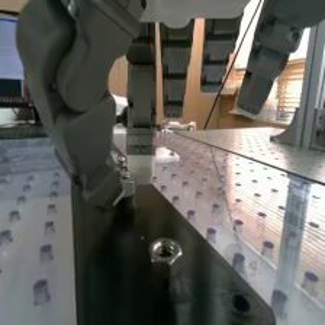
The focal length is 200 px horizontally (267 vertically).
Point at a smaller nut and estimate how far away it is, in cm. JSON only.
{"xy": [164, 251], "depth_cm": 8.5}
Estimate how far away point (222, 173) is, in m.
0.24
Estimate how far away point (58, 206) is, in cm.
15.8
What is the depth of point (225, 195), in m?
0.18
